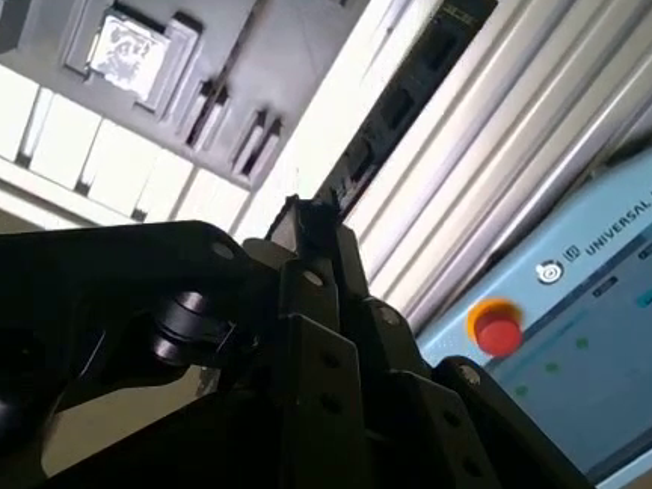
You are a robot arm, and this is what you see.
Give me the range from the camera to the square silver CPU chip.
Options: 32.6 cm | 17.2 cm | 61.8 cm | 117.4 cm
32.6 cm
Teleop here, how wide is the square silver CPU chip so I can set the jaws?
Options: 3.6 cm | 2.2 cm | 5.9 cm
3.6 cm
